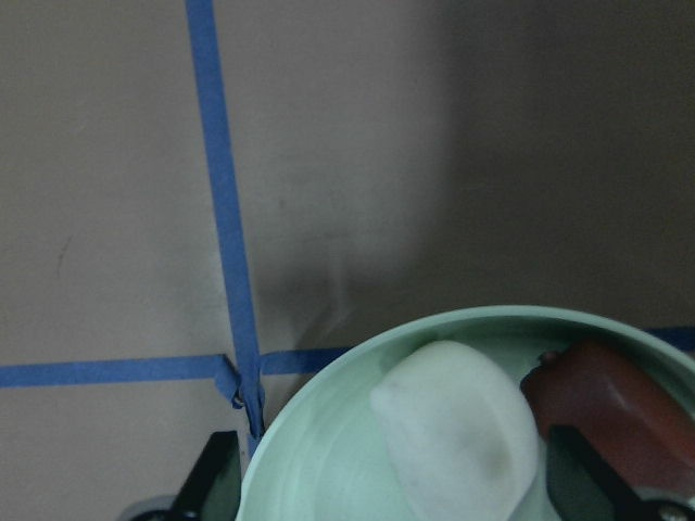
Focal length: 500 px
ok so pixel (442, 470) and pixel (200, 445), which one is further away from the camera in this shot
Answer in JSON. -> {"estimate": "pixel (200, 445)"}
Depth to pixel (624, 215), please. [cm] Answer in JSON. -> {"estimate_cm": 18.0}
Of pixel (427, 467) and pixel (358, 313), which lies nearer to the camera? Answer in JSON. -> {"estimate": "pixel (427, 467)"}
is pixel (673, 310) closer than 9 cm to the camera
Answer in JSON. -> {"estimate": false}
